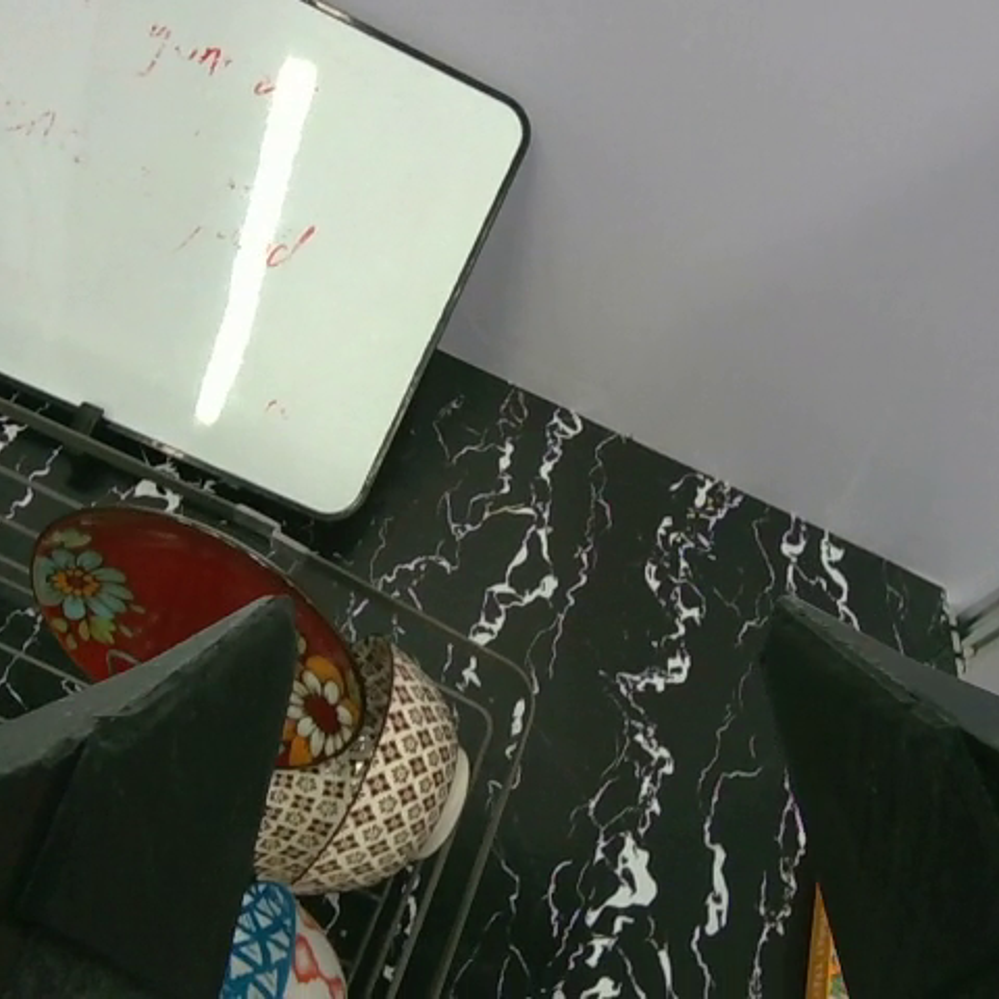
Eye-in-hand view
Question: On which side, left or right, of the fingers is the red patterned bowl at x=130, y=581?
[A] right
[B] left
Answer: B

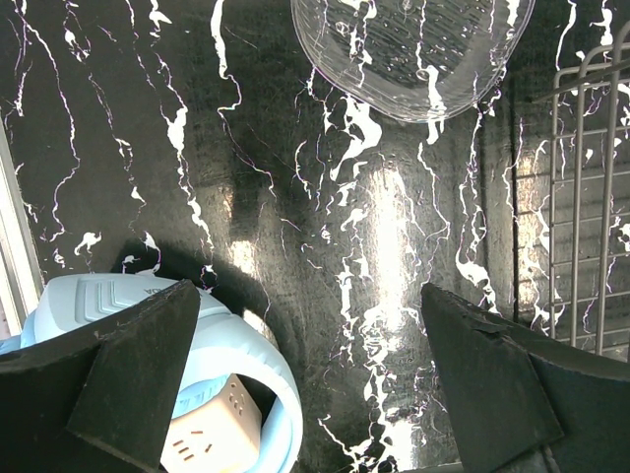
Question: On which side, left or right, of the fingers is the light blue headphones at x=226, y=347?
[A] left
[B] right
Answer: A

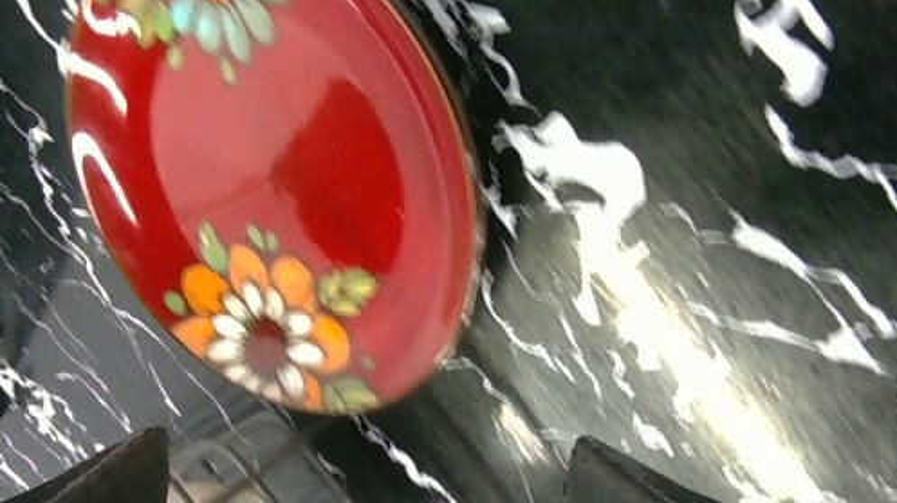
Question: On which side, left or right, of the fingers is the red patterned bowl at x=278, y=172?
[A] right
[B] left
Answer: B

